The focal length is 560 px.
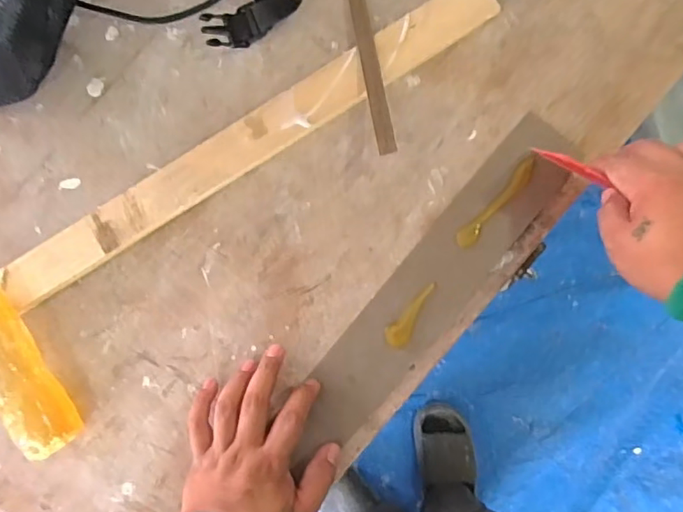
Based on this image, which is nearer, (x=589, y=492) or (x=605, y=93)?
(x=605, y=93)

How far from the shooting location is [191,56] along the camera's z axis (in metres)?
0.52

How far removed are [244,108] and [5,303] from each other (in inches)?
10.56

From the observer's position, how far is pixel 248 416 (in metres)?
0.42

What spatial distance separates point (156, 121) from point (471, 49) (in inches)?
11.31

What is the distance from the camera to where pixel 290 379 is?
0.47 meters

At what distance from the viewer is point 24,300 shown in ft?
1.57

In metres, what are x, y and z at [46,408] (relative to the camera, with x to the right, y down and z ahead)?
(-0.243, 0.126, 0.450)

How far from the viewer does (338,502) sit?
1.10m

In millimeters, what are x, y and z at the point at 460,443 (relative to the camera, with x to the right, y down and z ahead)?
(242, 385, 1126)

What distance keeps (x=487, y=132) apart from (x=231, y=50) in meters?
0.24

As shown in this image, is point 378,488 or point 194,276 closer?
point 194,276

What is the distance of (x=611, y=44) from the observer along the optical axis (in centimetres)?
49.4

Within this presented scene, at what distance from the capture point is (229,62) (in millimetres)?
514

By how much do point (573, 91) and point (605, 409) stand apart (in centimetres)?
88.7

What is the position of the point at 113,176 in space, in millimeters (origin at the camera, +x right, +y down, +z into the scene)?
(-205, -70, 502)

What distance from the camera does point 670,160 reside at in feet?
1.21

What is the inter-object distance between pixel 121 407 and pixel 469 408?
85.5cm

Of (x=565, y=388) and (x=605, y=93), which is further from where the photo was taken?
(x=565, y=388)

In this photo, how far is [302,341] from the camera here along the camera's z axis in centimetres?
47.5

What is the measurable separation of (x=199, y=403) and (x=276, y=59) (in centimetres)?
31.0
